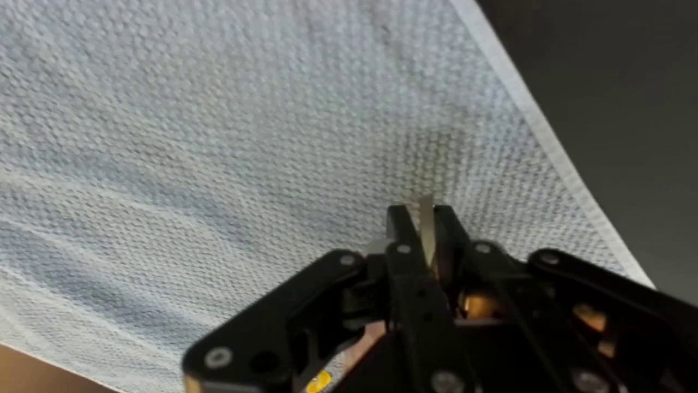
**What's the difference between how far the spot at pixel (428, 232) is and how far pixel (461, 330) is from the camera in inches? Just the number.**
2.9

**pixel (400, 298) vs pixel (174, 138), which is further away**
pixel (174, 138)

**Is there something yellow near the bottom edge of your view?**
Yes, a small bit of something yellow is visible near the bottom edge.

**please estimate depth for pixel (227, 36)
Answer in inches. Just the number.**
6.0

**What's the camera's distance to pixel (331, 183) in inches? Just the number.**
7.5

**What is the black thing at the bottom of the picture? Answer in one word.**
Gripper

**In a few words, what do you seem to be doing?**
Handling a cloth

